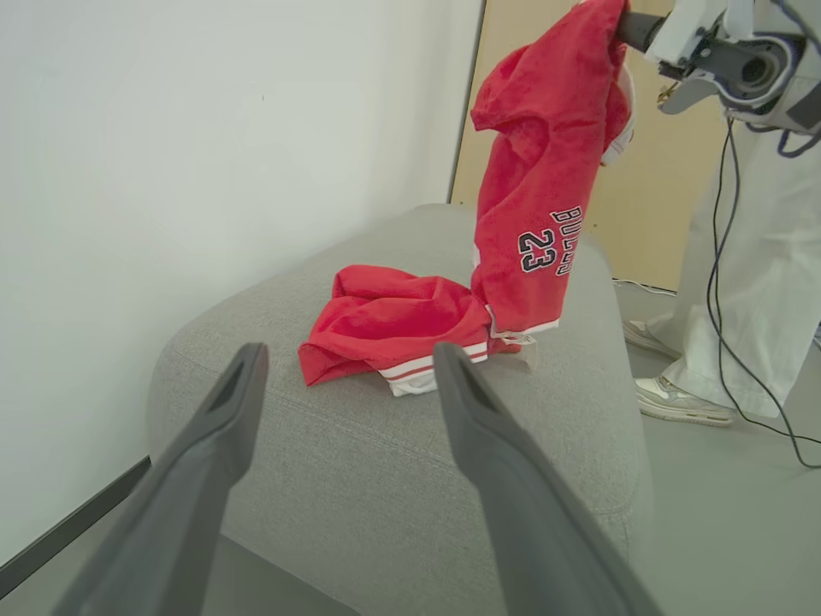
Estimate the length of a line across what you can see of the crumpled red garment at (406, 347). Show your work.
Actual size: about 11.7 cm
Edge pixels: (401, 395), (414, 274)
Size in the image = sqrt((414 - 401)^2 + (395 - 274)^2) = 122 px
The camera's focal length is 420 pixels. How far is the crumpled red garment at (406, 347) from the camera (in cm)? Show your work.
Depth = focal length * actual size / size in the image = 420 * 11.7 / 122 = 40.3 cm
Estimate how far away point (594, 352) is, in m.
0.489
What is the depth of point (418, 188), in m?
1.440
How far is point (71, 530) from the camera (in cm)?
56.8
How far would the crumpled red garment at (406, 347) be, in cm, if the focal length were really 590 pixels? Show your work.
Depth = focal length * actual size / size in the image = 590 * 11.7 / 122 = 56.6 cm
